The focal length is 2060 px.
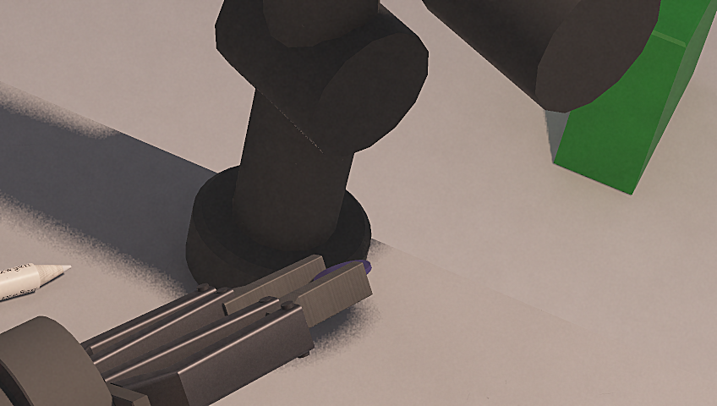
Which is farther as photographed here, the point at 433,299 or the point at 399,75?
the point at 433,299

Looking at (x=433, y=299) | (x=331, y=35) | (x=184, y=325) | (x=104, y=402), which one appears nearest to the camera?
(x=104, y=402)

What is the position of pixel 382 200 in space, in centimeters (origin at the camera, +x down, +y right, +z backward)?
(-0.3, 3.0, -253.2)

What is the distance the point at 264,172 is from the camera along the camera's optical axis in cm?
99.3

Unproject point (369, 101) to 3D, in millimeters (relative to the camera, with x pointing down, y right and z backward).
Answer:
(-47, 5, -955)

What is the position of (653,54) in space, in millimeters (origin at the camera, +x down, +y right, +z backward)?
(-180, 358, -2503)

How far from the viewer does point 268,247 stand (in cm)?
101.8

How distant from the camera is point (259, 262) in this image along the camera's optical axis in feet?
3.31

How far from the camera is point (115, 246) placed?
1.05 m

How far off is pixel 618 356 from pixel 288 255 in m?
0.18

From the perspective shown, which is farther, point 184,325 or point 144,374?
point 184,325

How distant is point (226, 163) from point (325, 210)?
60.09 inches

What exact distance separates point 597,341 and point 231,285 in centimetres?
19.5

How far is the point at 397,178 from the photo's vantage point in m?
2.57

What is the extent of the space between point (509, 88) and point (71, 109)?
1.959 ft

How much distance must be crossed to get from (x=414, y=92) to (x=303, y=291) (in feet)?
0.87

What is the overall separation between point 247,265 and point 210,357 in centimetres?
32.4

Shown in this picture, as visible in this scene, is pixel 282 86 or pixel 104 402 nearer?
pixel 104 402

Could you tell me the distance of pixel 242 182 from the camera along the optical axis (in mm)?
1012

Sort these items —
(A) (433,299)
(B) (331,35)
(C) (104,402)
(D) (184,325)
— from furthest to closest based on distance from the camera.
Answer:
(A) (433,299) > (B) (331,35) > (D) (184,325) > (C) (104,402)

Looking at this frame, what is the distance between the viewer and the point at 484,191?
2.58 meters

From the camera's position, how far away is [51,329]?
68.2 cm

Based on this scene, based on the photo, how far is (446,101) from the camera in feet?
8.89
